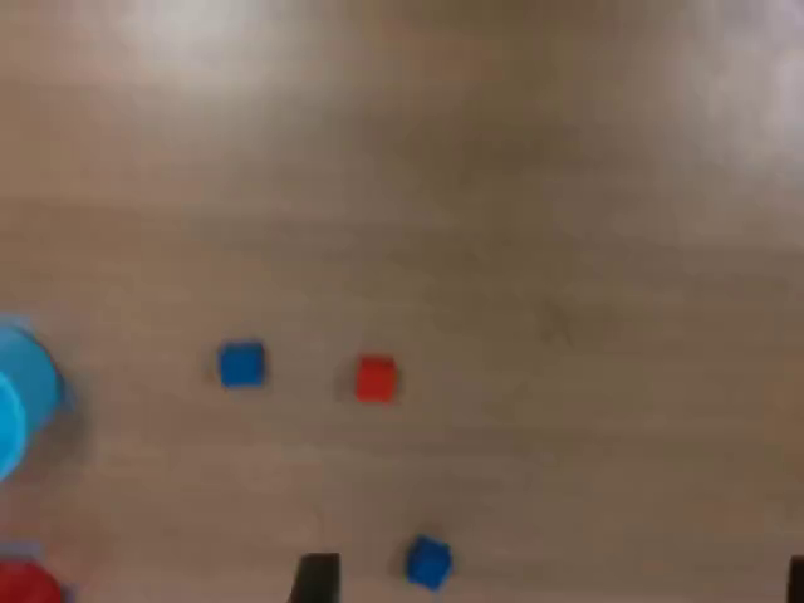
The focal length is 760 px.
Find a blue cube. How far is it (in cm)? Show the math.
Pixel: (429, 568)
Edges: (409, 555), (449, 571)
Apparent span = √((449 - 409)² + (571 - 555)²) = 43 px
True span ≈ 3.3 cm
Distance from the camera = focal length × true span / apparent span = 760 × 3.3 / 43 = 58.3 cm
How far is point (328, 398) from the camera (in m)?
0.551
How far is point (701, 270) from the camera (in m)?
0.538
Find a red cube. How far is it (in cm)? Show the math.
Pixel: (378, 371)
Edges: (357, 379), (396, 379)
Apparent span = 396 - 357 = 39 px
True span ≈ 2.7 cm
Distance from the camera = focal length × true span / apparent span = 760 × 2.7 / 39 = 52.6 cm
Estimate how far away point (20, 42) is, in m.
0.489
